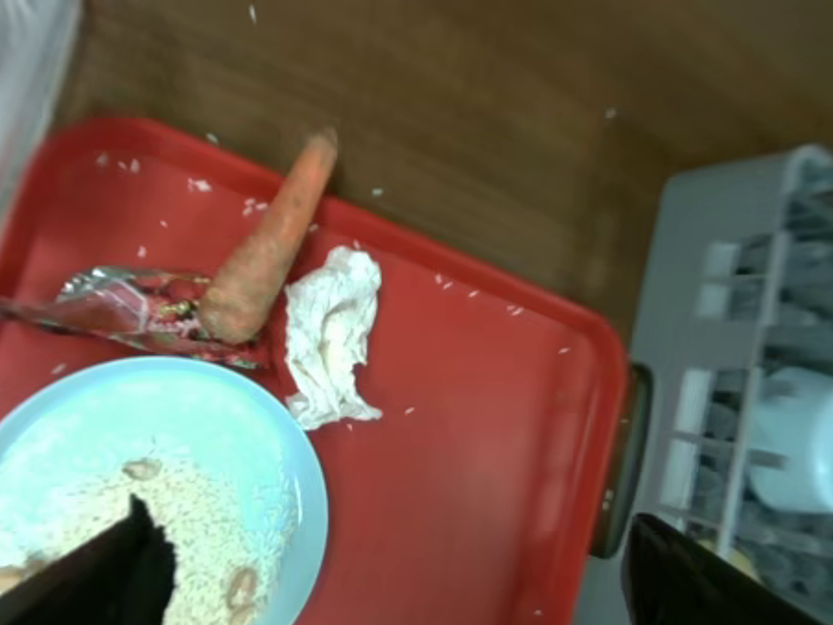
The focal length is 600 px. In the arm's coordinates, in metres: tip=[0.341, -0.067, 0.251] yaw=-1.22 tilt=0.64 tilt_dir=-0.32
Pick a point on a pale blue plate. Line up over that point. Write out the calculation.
Pale blue plate: at (144, 397)
Spot straight below the gripper: (200, 407)
Gap right in the picture ≈ -0.028 m
Gap up in the picture ≈ 0.006 m
Picture right, in the arm's axes = (cos(yaw), sin(yaw)) = (cos(-1.22), sin(-1.22)) = (0.344, -0.939)
Picture up, in the arm's axes = (-sin(yaw), cos(yaw)) = (0.939, 0.344)
Move = gap right × picture right + gap up × picture up = -0.028 × (0.344, -0.939) + 0.006 × (0.939, 0.344) = (-0.004, 0.028) m
Goal = tip + move = (0.341, -0.067) + (-0.004, 0.028) = (0.337, -0.039) m
Distance to move = √((-0.004)² + 0.028²) = 0.028 m
Lined up before moving (within 0.02 m)? 0.028 ≥ 0.02, so no
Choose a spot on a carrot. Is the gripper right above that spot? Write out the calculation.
Carrot: at (251, 277)
Spot straight below the gripper: (200, 407)
Gap right in the picture ≈ 0.022 m
Gap up in the picture ≈ 0.069 m
Picture right, in the arm's axes = (cos(yaw), sin(yaw)) = (cos(-1.22), sin(-1.22)) = (0.344, -0.939)
Picture up, in the arm's axes = (-sin(yaw), cos(yaw)) = (0.939, 0.344)
Move = gap right × picture right + gap up × picture up = 0.022 × (0.344, -0.939) + 0.069 × (0.939, 0.344) = (0.072, 0.003) m
Goal = tip + move = (0.341, -0.067) + (0.072, 0.003) = (0.413, -0.064) m
Distance to move = √(0.072² + 0.003²) = 0.072 m
Lined up (within 0.02 m)? 0.072 ≥ 0.02, so no
